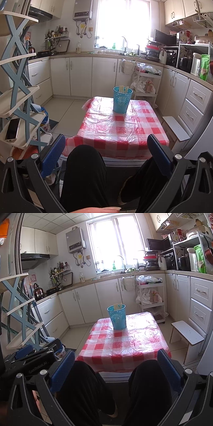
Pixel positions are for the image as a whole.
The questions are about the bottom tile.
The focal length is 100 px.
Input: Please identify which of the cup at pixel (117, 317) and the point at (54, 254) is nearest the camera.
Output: The cup at pixel (117, 317)
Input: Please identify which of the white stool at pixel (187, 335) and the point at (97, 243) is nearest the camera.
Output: The white stool at pixel (187, 335)
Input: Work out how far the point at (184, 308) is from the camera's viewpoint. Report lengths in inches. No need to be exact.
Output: 35 inches
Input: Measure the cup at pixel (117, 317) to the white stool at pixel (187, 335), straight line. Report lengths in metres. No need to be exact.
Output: 0.65 metres
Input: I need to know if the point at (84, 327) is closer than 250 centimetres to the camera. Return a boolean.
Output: True
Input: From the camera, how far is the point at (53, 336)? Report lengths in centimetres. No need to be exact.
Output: 145 centimetres
